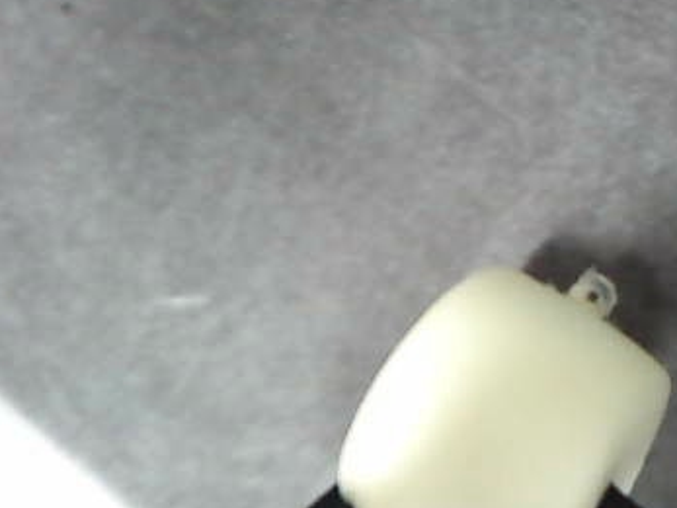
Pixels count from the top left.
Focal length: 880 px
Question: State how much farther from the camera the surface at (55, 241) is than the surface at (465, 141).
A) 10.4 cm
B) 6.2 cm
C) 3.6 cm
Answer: C

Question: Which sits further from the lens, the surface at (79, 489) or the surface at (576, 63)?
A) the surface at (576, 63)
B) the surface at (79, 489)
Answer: B

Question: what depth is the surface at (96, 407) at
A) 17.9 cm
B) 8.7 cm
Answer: A

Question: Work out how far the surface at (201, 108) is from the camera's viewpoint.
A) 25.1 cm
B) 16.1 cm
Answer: B

